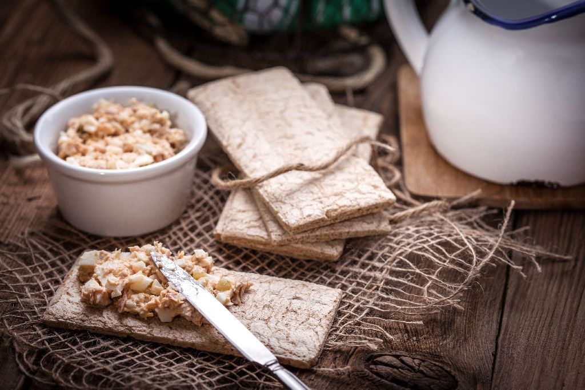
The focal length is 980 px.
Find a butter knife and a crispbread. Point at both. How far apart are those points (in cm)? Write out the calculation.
Butter knife: pixel (224, 320), depth ≈ 39.9 cm
Crispbread: pixel (260, 311), depth ≈ 41.7 cm
Gap across the image ≈ 1.4 cm
Depth gap = 41.7 - 39.9 = 1.8 cm
Distance = √(gap across the image² + depth gap²) = √(1.4² + 1.8²) = 2.3 cm
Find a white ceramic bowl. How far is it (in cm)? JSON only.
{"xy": [122, 186], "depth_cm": 44.5}
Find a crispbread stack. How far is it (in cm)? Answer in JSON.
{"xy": [281, 141], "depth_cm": 48.1}
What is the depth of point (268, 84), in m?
0.518
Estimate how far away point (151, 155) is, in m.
0.458
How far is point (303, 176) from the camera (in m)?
0.464
